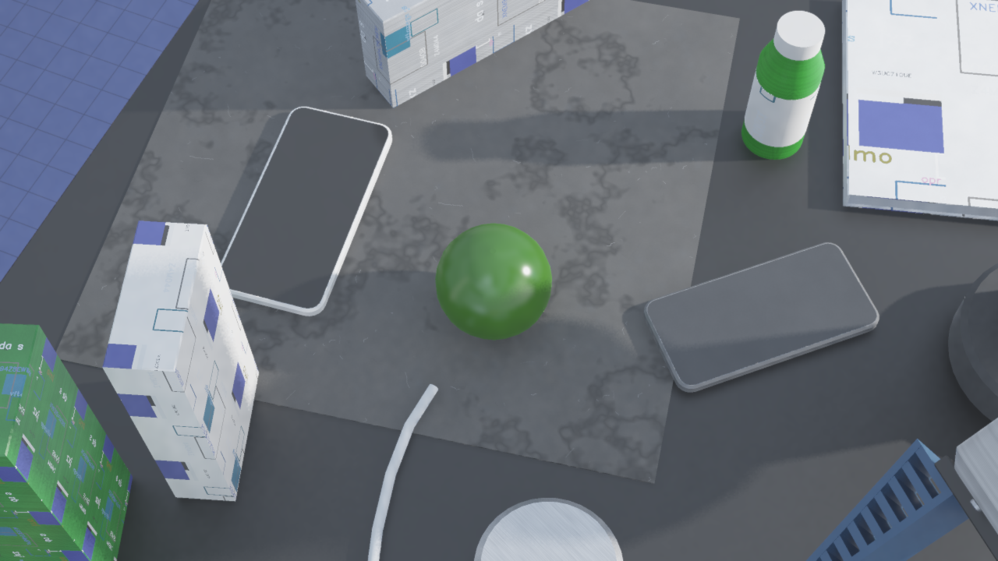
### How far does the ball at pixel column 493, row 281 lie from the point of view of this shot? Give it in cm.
82.9

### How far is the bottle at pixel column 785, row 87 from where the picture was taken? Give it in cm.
89.1

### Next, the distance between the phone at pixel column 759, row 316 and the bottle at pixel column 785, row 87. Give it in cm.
14.9

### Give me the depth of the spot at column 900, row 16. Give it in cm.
100.4

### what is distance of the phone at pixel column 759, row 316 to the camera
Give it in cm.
88.4

